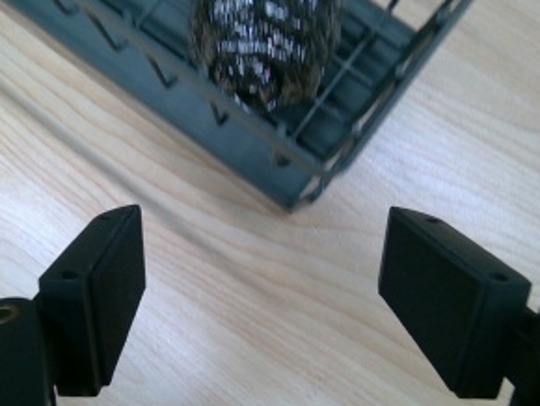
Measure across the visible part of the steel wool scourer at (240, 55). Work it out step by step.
Actual size ≈ 4.6 cm
Endpoints: (192, 55), (330, 55)
Apparent size = 330 - 192 = 138 px
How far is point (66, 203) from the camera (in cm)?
21.4
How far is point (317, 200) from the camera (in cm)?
20.6
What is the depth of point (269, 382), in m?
0.20
